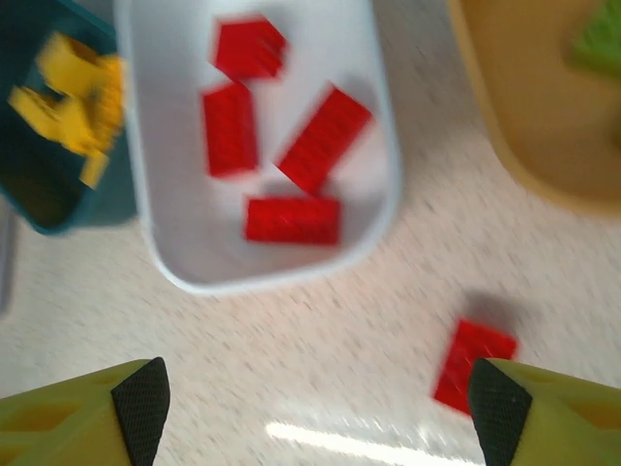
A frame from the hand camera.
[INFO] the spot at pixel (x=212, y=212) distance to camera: 30cm
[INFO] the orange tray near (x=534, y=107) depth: 21cm
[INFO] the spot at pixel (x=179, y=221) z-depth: 26cm
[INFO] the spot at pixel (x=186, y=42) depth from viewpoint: 29cm
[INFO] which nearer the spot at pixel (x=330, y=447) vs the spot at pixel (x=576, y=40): the spot at pixel (x=576, y=40)
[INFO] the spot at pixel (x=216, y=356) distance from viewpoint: 30cm
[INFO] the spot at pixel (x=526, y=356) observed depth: 21cm
